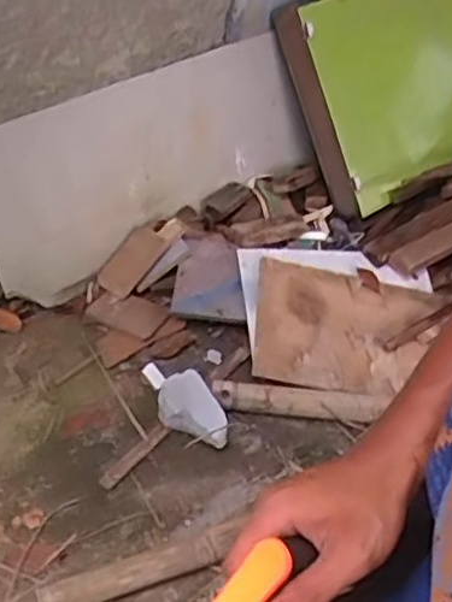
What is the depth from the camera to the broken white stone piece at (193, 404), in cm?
157.5
